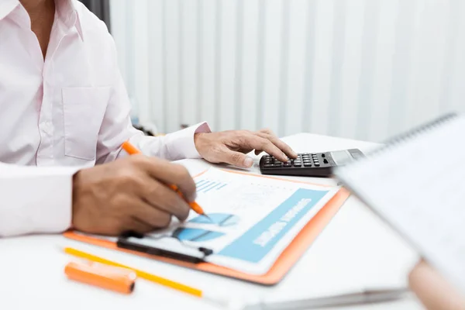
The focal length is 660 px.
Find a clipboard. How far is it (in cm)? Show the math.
Position in the image: (235, 274)
Edge pixels: (66, 237), (333, 216)
Size in pixels = sqrt((333 - 66)**2 + (237 - 216)**2) = 268 px
Actual size ~ 23.9 cm
Distance = focal length * actual size / size in pixels = 660 * 23.9 / 268 = 58.9 cm
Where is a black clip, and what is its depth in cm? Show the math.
Position in the image: (160, 251)
Edge pixels: (118, 240), (211, 254)
Size in pixels = sqrt((211 - 118)**2 + (254 - 240)**2) = 94 px
Actual size ~ 8.2 cm
Distance = focal length * actual size / size in pixels = 660 * 8.2 / 94 = 57.6 cm
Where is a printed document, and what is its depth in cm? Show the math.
Position in the image: (244, 219)
Edge pixels: (142, 241), (339, 188)
Size in pixels = sqrt((339 - 142)**2 + (241 - 188)**2) = 204 px
Actual size ~ 19.6 cm
Distance = focal length * actual size / size in pixels = 660 * 19.6 / 204 = 63.4 cm
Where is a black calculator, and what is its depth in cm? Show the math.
Position in the image: (309, 163)
Edge pixels: (260, 169), (363, 156)
Size in pixels = sqrt((363 - 260)**2 + (169 - 156)**2) = 104 px
Actual size ~ 13.3 cm
Distance = focal length * actual size / size in pixels = 660 * 13.3 / 104 = 84.4 cm
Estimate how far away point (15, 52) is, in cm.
83.7
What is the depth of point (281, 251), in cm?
57.3
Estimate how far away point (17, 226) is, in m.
0.616
